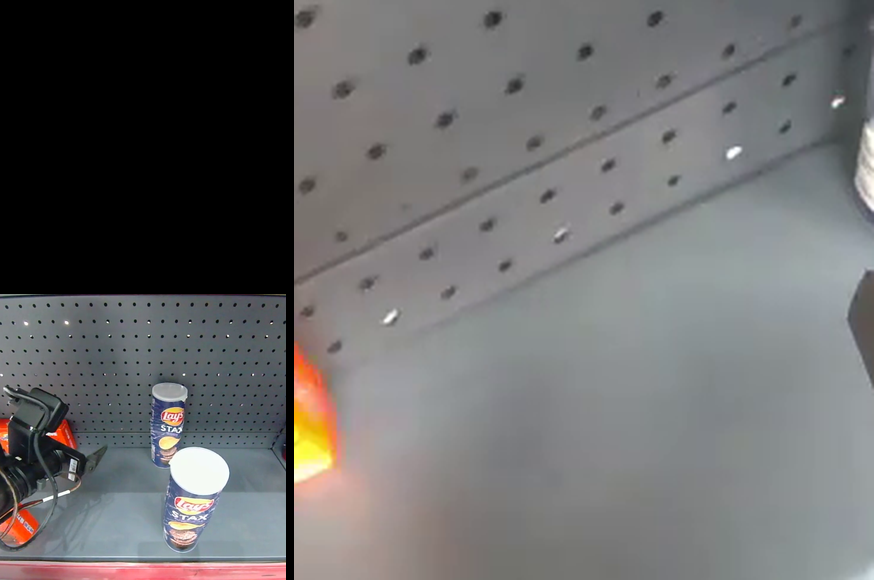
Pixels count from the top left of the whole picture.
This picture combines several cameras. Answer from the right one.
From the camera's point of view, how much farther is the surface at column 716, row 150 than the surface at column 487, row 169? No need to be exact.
Approximately 0.04 m.

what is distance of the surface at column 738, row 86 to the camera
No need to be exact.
Approximately 0.30 m.

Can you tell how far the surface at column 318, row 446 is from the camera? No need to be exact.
Approximately 0.27 m.

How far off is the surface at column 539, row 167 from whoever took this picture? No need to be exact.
Approximately 0.28 m.

